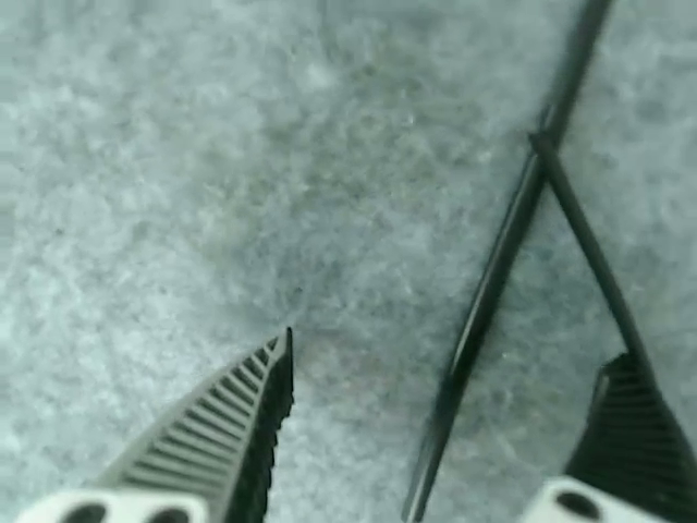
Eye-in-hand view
distance from camera to the point at 552,379 in inches?
About 4.7 inches
Distance from camera to the point at 137,229: does it exceed 3 inches?
Yes
How much distance separates the camera from the point at 279,88 in inches?
About 4.3 inches
depth from camera for the point at 212,309
Answer in inches.
About 4.8 inches
Guess how far the point at 662,88 is from the lens. Answer in inches.
About 4.1 inches
For this image, determine the depth of the point at 171,269. Answer in inches.
About 4.7 inches
Let me know the depth of the point at 611,253. Answer in inches.
About 4.4 inches
